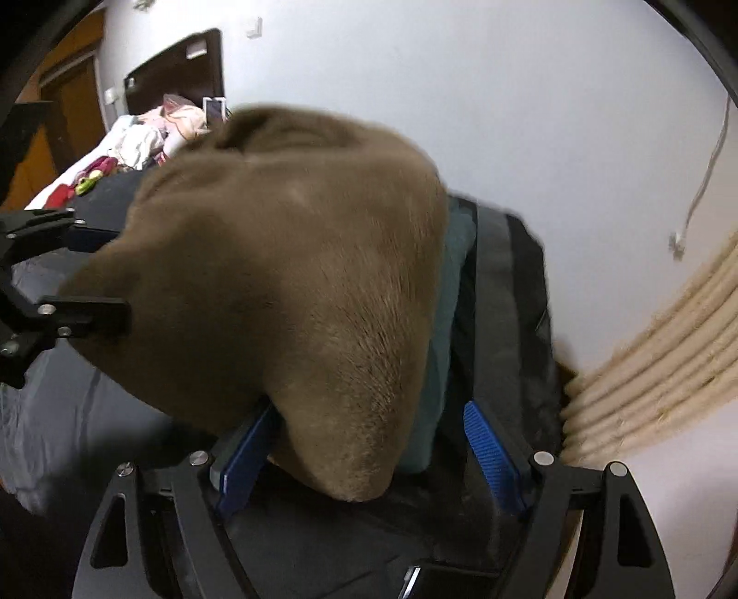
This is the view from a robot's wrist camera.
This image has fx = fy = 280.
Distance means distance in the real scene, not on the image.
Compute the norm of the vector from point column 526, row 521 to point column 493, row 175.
roughly 89.5cm
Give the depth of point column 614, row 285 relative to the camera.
roughly 70.8cm
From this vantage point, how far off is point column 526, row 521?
roughly 4.9cm
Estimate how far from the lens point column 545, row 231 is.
roughly 75.3cm
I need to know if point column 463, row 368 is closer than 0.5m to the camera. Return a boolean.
true
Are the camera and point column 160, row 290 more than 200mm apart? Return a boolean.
false
